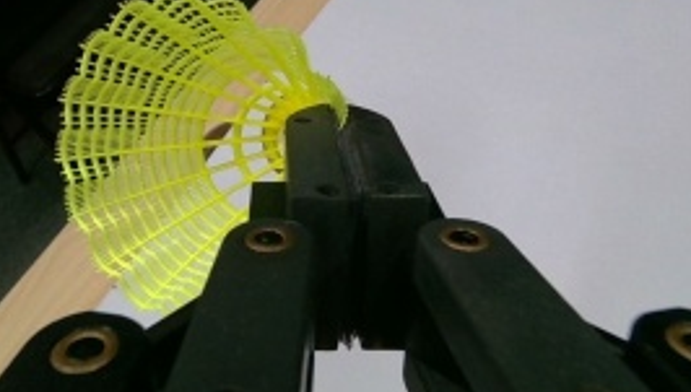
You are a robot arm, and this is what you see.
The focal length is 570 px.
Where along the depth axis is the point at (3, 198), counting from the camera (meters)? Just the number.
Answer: 1.408
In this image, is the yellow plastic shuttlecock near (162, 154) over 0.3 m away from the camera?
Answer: nope
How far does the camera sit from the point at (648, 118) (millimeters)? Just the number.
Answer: 376
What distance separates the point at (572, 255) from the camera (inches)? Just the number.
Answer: 13.1
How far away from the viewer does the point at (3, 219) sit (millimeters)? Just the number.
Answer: 1363
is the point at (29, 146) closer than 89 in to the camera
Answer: yep
